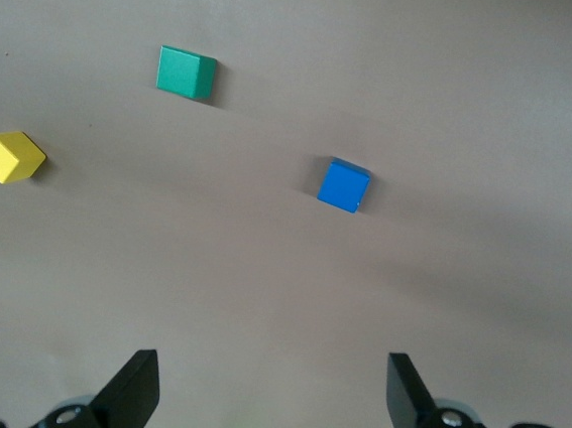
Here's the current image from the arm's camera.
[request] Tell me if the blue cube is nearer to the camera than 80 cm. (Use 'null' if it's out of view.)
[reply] Yes
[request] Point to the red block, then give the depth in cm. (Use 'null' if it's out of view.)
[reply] null
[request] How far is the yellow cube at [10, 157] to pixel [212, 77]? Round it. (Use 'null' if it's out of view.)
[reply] 29 cm
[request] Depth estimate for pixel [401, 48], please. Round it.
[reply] 45 cm
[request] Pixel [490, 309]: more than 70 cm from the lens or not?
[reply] No
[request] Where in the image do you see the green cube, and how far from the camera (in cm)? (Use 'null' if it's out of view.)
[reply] [187, 73], 46 cm
